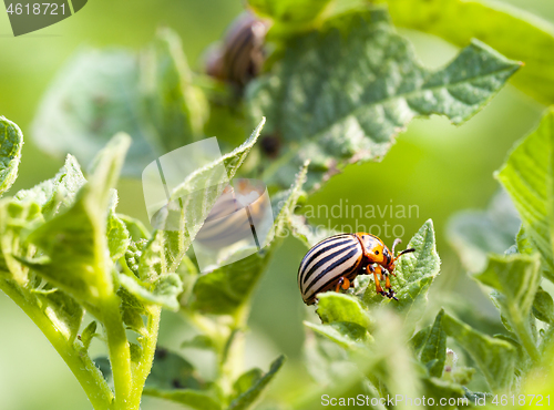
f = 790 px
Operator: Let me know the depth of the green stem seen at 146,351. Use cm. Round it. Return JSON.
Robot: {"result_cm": 7}
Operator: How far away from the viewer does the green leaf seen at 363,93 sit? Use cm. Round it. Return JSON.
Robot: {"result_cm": 9}
